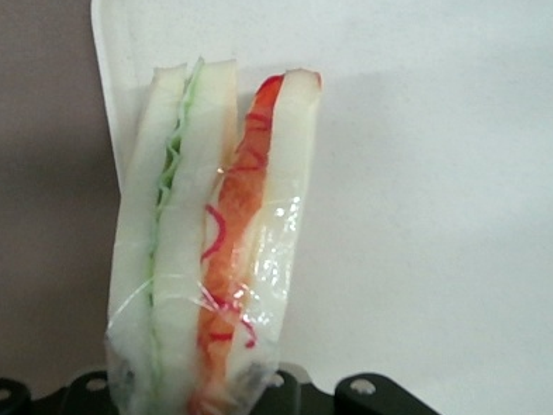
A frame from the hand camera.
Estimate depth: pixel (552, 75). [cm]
Pixel (552, 75) lies at roughly 21.0 cm from the camera.
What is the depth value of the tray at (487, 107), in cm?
Measured from the camera, the tray at (487, 107) is 21.2 cm away.
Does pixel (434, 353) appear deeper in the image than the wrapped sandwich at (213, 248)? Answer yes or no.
yes
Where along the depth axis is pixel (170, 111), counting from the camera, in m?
The distance from the camera to pixel (170, 111) is 0.143 m.
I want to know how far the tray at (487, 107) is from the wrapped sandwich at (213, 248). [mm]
The tray at (487, 107) and the wrapped sandwich at (213, 248) are 142 mm apart.
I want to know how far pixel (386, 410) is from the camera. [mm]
Relative to the camera, pixel (386, 410) sits at a depth of 112 mm.
